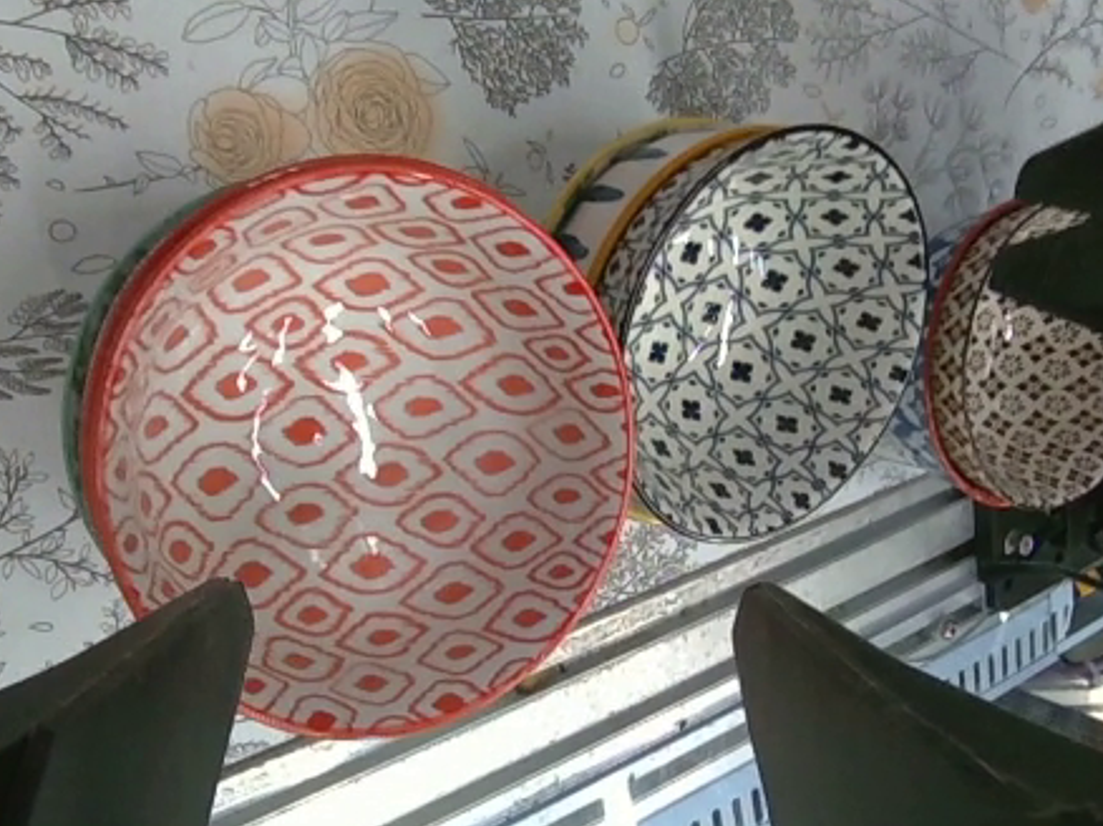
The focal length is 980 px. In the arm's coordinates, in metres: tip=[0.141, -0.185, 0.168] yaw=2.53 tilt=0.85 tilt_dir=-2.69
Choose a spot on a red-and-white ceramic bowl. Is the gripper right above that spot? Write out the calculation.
Red-and-white ceramic bowl: at (358, 411)
Going straight down, the gripper lands at: (288, 493)
Error right in the image ≈ 0.018 m
Error up in the image ≈ 0.019 m
Image right, in the arm's axes = (cos(yaw), sin(yaw)) = (cos(2.53), sin(2.53)) = (-0.819, 0.574)
Image up, in the arm's axes = (-sin(yaw), cos(yaw)) = (-0.574, -0.819)
Move = error right * image right + error up * image up = 0.018 * (-0.819, 0.574) + 0.019 * (-0.574, -0.819) = (-0.026, -0.005) m
New position = tip + move = (0.141, -0.185) + (-0.026, -0.005) = (0.115, -0.190) m
Distance to move = sqrt((-0.026)^2 + (-0.005)^2) = 0.026 m
Lined up (within 0.02 m)? 0.026 >= 0.02, so no
